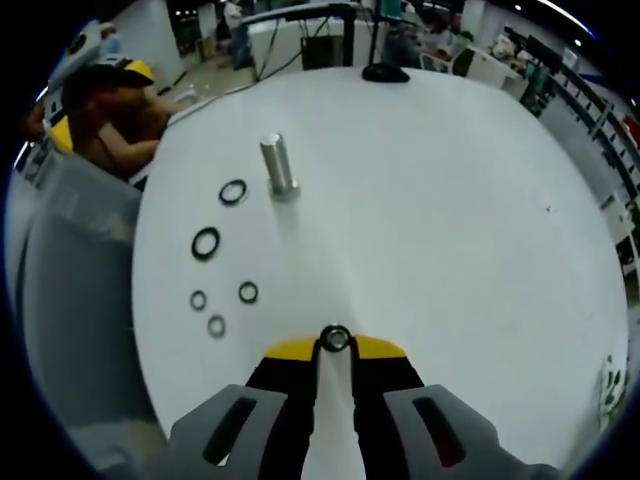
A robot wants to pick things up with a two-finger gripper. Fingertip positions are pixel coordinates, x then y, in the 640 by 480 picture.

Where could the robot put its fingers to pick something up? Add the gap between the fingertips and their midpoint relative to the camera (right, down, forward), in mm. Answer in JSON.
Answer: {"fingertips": [[255, 175], [301, 162]], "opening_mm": 41, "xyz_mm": [-41, -64, 170]}

